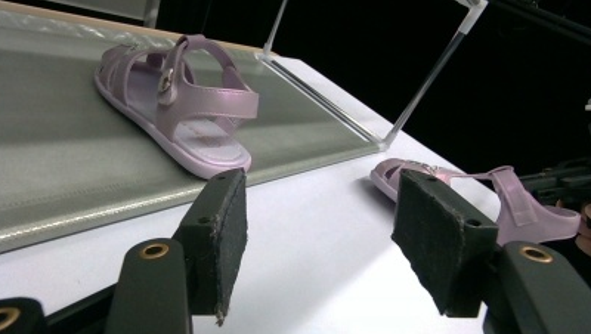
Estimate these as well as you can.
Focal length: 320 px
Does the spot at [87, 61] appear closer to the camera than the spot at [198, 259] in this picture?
no
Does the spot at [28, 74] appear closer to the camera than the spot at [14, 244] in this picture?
no
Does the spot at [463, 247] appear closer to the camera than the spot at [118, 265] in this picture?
yes
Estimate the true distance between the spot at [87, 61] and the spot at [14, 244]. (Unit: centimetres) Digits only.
21.0
